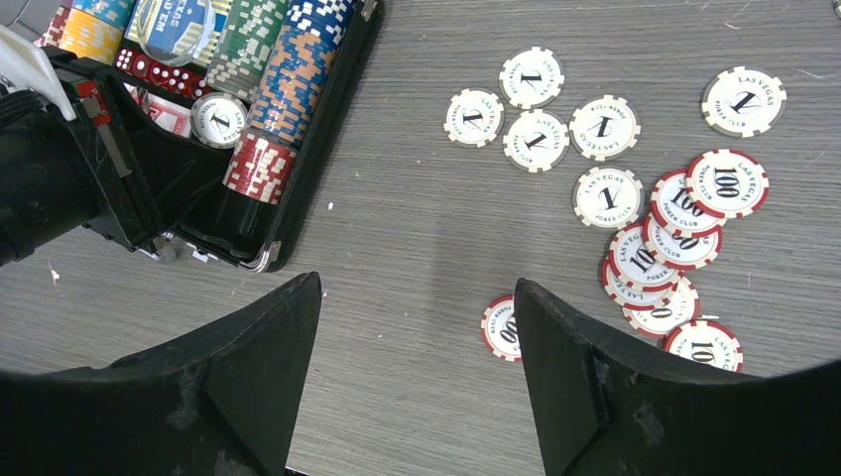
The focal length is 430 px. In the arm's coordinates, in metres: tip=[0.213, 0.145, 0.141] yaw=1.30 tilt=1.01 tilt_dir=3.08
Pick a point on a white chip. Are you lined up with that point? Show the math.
White chip: at (536, 141)
Where the gripper would land if it went straight down: (481, 283)
Offset right in the image ≈ 0.036 m
Offset up in the image ≈ 0.088 m
Image right, in the arm's axes = (cos(yaw), sin(yaw)) = (cos(1.30), sin(1.30)) = (0.267, 0.964)
Image up, in the arm's axes = (-sin(yaw), cos(yaw)) = (-0.964, 0.267)
Move = offset right × image right + offset up × image up = 0.036 × (0.267, 0.964) + 0.088 × (-0.964, 0.267) = (-0.075, 0.058) m
Goal = tip + move = (0.213, 0.145) + (-0.075, 0.058) = (0.138, 0.203) m
Distance to move = √((-0.075)² + 0.058²) = 0.095 m
Lined up (within 0.02 m)? 0.095 ≥ 0.02, so no
